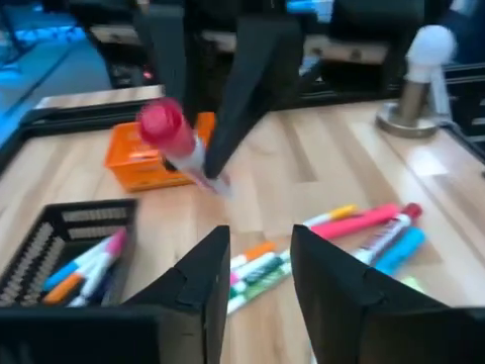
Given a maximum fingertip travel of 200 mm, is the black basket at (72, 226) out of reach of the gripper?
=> Yes.
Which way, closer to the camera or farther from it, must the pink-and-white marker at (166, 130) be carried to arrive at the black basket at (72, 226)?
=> Farther.
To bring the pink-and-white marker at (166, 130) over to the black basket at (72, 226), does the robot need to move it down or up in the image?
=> Down.
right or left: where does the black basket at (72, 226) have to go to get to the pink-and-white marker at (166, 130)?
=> Right.
